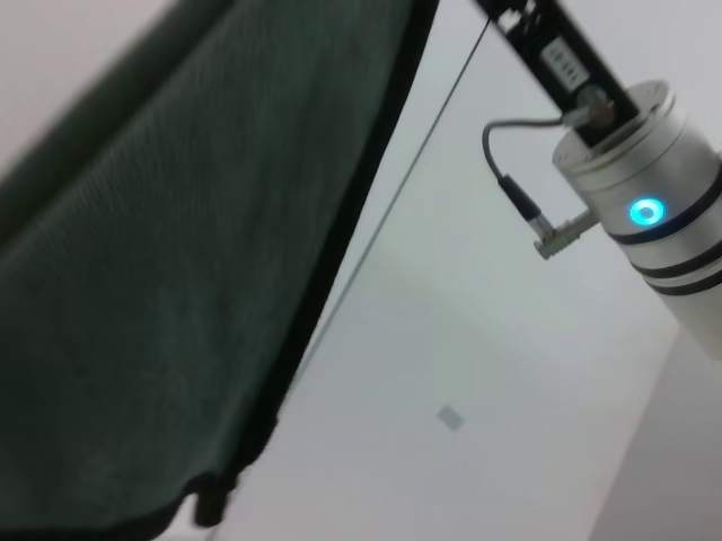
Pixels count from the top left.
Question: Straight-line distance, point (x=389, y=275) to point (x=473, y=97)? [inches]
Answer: 8.6 inches.

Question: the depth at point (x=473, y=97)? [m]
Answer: 0.759 metres.

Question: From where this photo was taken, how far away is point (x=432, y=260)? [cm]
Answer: 73.9 centimetres.

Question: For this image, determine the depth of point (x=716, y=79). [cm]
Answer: 75.4 centimetres.

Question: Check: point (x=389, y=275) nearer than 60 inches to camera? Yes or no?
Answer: Yes.

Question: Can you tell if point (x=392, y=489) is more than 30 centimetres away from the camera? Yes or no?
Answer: Yes.

